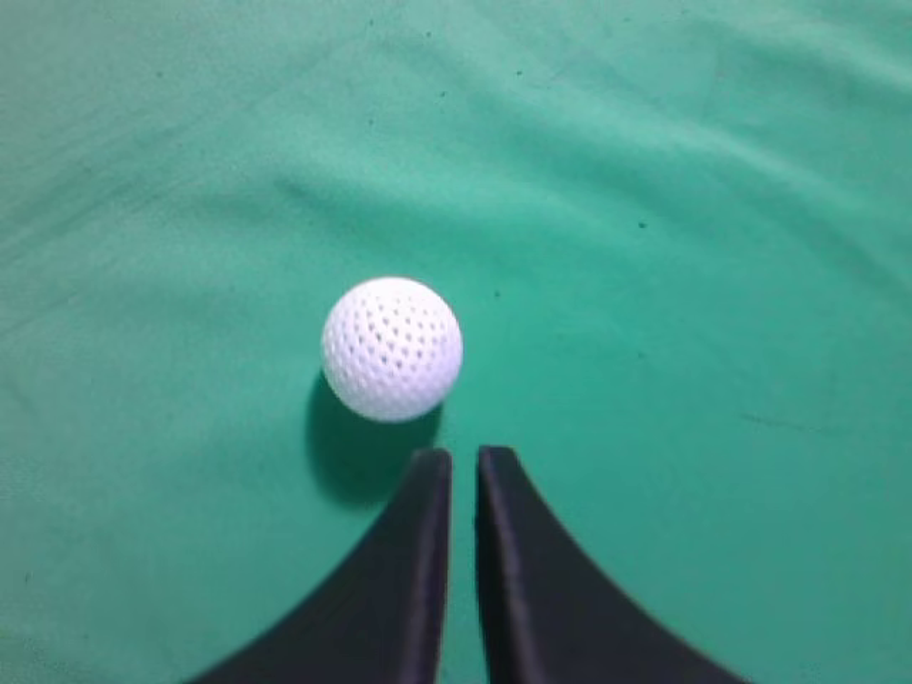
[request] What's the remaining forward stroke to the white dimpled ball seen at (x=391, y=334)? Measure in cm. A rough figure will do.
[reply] 7 cm
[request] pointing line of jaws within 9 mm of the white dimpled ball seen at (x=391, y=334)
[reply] no
